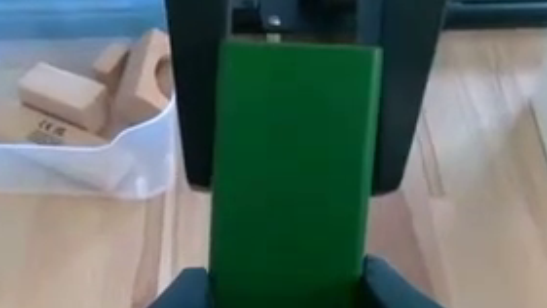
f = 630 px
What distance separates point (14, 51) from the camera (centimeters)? 50.2 centimetres
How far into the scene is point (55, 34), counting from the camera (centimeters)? 49.1 centimetres
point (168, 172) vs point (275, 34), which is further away point (275, 34)
